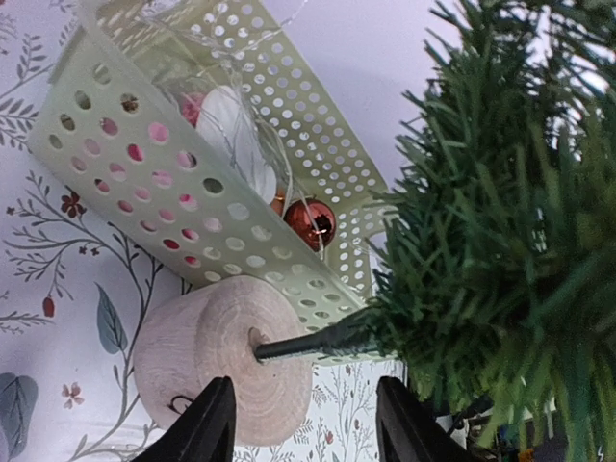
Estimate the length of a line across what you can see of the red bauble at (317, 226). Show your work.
Physical size ≈ 4.4 cm
Edges: (295, 202), (331, 240)
Apparent size = √((331 - 295)² + (240 - 202)²) = 52 px
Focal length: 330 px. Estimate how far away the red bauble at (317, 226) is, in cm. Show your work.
Distance = focal length × physical size / apparent size = 330 × 4.4 / 52 = 27.9 cm
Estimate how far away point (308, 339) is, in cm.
12.6
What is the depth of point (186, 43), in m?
0.249
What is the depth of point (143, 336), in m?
0.134
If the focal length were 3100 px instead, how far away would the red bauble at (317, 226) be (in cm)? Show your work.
Distance = focal length × physical size / apparent size = 3100 × 4.4 / 52 = 262.3 cm
